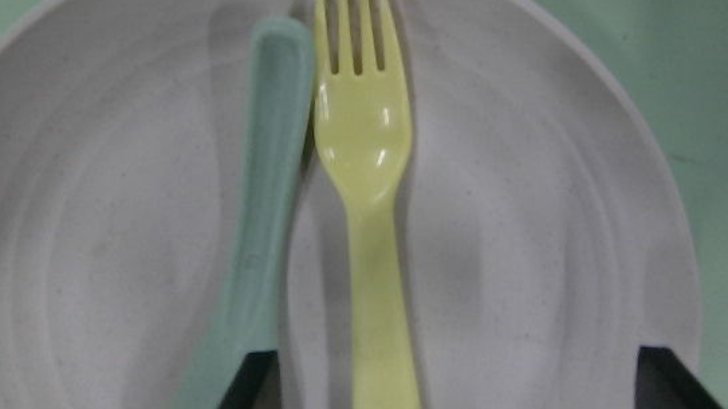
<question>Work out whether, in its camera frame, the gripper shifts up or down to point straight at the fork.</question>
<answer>Up in the wrist-cam view.</answer>
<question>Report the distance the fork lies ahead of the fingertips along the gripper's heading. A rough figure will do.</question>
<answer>1 cm from the fingertips.</answer>
